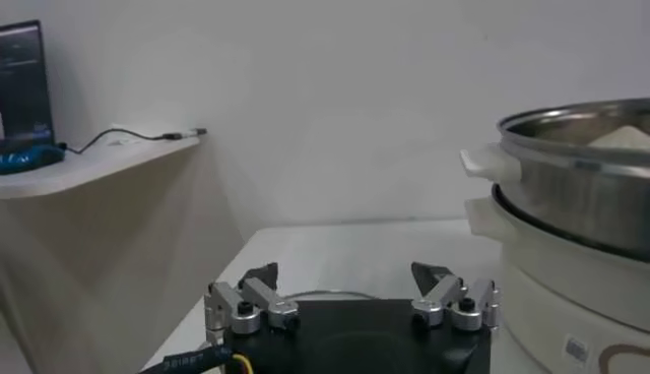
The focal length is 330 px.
Between point 72,279 and the steamer at 584,192, the distance is 43.3 in.
Between point 289,77 and point 45,219, the distance is 28.5 in.
Between point 218,159 and point 235,147, the distance is 1.8 in.
Between point 436,162 and point 152,72, the distance is 23.2 in.
The steamer at 584,192 is at a depth of 9.1 in.
Point 72,279 is at a depth of 34.5 in.
